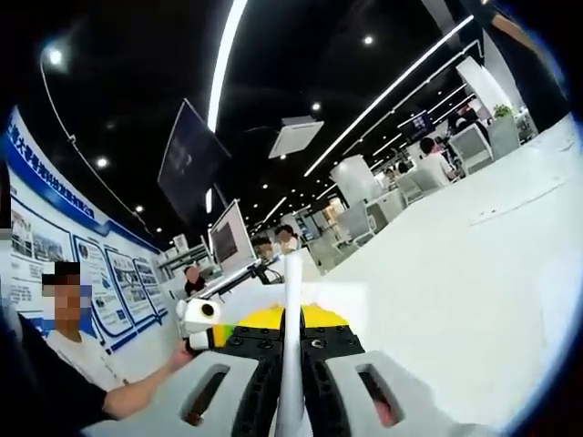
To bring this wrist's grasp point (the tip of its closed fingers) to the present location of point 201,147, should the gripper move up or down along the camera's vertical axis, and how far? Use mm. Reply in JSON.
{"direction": "up", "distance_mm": 335}

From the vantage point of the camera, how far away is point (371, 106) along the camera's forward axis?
10.797ft

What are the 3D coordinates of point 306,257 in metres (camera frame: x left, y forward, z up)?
(-0.158, 2.046, -0.384)

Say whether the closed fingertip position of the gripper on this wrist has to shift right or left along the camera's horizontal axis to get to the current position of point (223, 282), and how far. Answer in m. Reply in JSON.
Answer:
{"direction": "left", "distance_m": 0.221}

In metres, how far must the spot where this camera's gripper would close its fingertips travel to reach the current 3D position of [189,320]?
0.22

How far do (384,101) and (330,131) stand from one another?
170.3cm

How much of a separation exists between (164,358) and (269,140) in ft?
13.25

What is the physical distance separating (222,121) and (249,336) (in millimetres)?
2968

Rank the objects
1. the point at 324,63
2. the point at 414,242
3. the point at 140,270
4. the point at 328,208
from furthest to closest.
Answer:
the point at 328,208 > the point at 140,270 > the point at 324,63 > the point at 414,242

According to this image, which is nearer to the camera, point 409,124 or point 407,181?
point 409,124

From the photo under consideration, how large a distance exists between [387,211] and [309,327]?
3.54m

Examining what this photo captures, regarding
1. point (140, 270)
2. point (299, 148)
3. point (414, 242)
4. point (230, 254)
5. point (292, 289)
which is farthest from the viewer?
point (299, 148)

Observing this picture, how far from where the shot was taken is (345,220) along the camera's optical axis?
2686 millimetres

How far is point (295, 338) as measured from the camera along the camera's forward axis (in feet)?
0.28

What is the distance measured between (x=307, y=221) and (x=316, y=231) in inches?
14.09

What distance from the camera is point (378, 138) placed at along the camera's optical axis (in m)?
5.15

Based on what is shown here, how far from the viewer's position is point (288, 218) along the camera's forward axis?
5223 millimetres

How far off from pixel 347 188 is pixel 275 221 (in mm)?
2532

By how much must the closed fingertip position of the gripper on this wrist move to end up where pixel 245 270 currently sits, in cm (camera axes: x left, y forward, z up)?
(16.3, 47.4, -10.6)

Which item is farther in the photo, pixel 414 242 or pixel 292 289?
pixel 414 242

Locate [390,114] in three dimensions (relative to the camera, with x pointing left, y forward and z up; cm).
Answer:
(-267.0, 411.9, 291.5)

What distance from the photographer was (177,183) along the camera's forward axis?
815 mm

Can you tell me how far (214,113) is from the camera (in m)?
1.77

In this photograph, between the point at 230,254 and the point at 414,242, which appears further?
the point at 230,254

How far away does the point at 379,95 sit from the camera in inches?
117.67

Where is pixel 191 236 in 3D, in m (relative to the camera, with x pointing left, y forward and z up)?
(2.985, 5.179, -0.438)

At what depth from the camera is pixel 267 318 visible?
95 mm
